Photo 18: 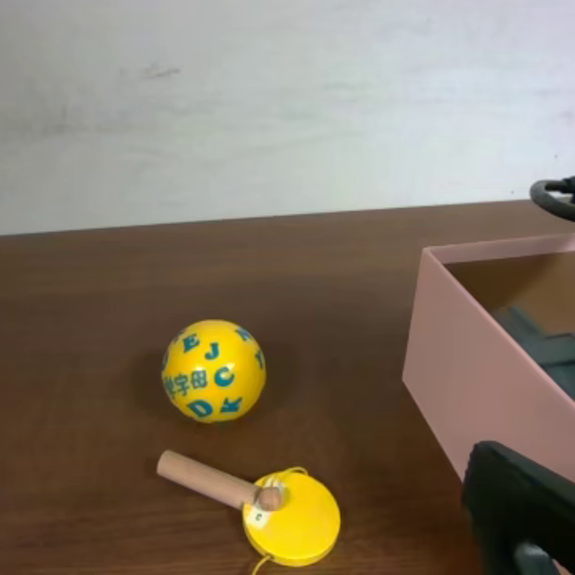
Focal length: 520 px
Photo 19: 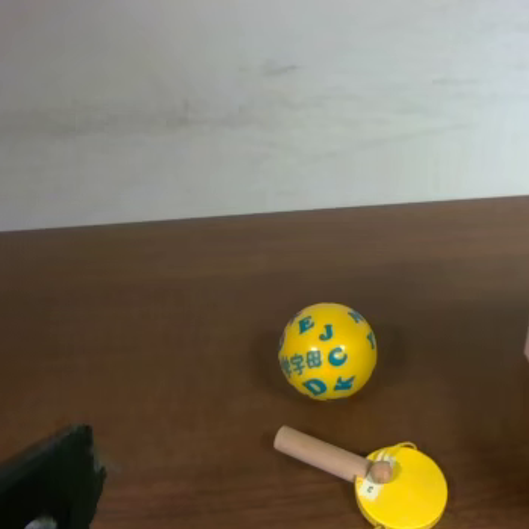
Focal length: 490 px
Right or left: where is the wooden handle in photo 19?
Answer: Right
